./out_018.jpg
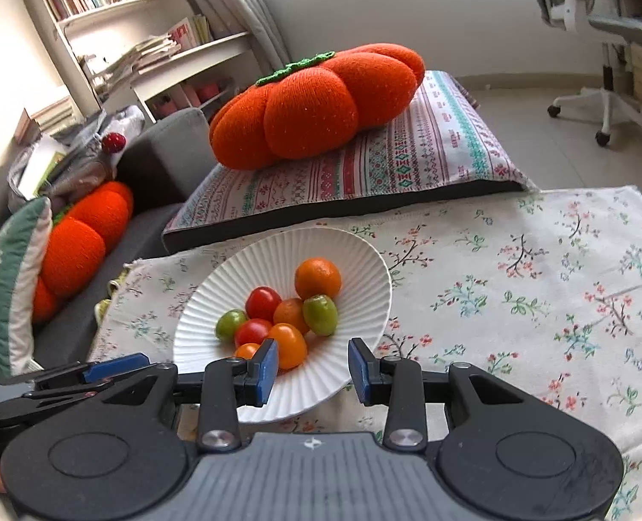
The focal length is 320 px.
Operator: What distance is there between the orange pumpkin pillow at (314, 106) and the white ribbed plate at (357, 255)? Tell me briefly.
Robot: approx 18.9 centimeters
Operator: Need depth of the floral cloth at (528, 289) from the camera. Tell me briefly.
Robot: I'd estimate 24.1 centimeters.
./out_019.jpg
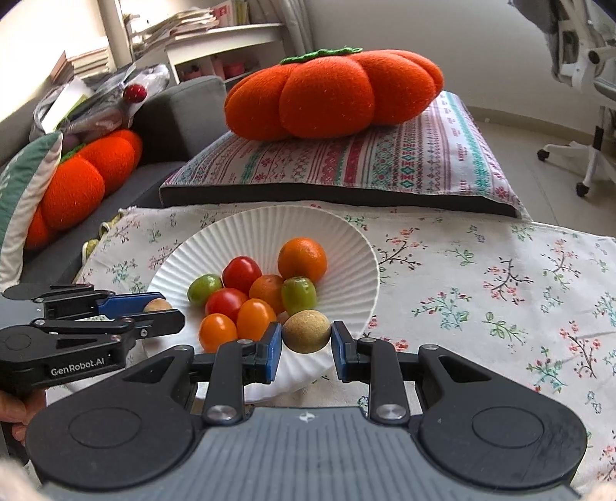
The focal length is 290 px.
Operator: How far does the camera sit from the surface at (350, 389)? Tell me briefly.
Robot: It's 19.5 centimeters away.
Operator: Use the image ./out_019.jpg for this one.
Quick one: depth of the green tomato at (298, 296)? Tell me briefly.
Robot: About 21.6 centimeters from the camera.
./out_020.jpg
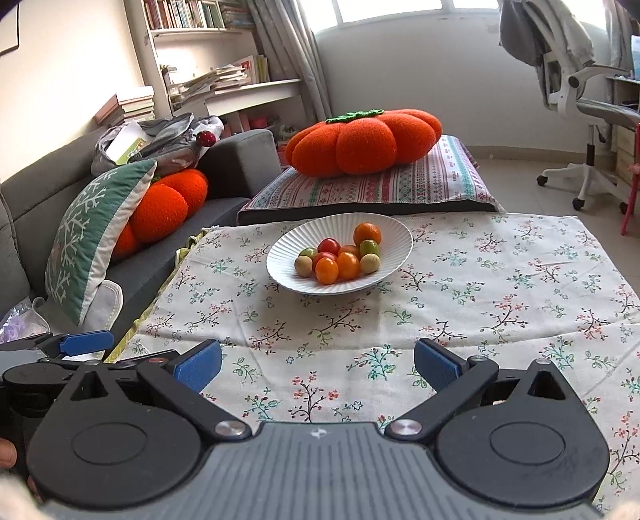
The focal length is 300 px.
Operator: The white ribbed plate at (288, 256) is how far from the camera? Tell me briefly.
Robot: Roughly 45.9 centimeters.
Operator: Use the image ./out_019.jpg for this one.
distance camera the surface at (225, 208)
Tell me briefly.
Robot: It's 39.0 centimeters away.
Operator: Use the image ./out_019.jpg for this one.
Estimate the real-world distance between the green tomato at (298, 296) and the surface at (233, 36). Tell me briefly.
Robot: Approximately 150.6 centimeters.
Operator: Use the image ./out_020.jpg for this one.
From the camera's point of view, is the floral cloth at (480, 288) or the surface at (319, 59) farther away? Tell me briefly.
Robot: The surface at (319, 59), I'd say.
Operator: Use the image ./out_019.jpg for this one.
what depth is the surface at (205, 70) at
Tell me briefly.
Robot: Approximately 132.6 centimeters.
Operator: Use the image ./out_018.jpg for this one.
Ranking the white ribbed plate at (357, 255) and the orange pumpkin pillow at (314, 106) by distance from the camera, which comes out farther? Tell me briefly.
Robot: It's the orange pumpkin pillow.
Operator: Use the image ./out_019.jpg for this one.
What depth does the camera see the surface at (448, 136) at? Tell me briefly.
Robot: About 33.6 centimeters.
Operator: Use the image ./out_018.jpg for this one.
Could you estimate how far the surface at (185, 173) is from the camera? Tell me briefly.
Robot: 63.3 centimeters, roughly.
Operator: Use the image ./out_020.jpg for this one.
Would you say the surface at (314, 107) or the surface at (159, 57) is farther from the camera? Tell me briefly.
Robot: The surface at (314, 107) is farther.
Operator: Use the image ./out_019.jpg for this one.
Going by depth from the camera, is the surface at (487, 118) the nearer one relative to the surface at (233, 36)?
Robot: no
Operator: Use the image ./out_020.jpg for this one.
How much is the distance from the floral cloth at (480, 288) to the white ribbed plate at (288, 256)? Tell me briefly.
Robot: About 28.4 centimeters.
